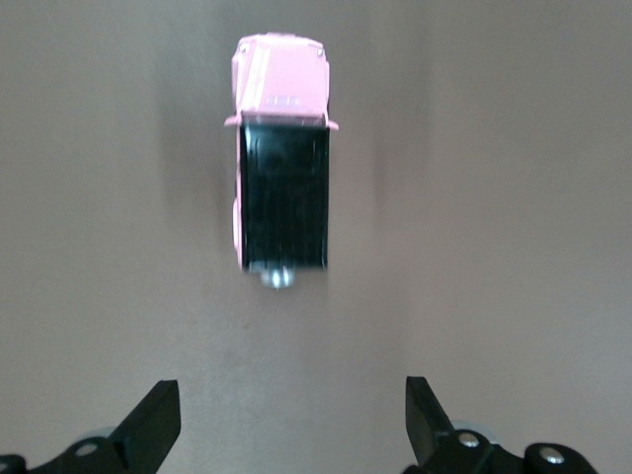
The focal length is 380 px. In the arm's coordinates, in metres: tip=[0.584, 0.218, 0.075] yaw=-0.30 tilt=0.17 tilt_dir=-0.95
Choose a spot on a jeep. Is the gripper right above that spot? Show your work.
Jeep: pixel (281, 189)
Going straight down, the gripper lands at: (285, 315)
Offset right in the image ≈ -0.002 m
Offset up in the image ≈ 0.082 m
Image right, in the arm's axes = (cos(yaw), sin(yaw)) = (cos(-0.30), sin(-0.30)) = (0.955, -0.296)
Image up, in the arm's axes = (-sin(yaw), cos(yaw)) = (0.296, 0.955)
Move = offset right * image right + offset up * image up = -0.002 * (0.955, -0.296) + 0.082 * (0.296, 0.955) = (0.022, 0.079) m
Goal = tip + move = (0.584, 0.218) + (0.022, 0.079) = (0.606, 0.297) m
Distance to move = sqrt(0.022^2 + 0.079^2) = 0.082 m
Lined up (within 0.02 m)? 0.082 >= 0.02, so no
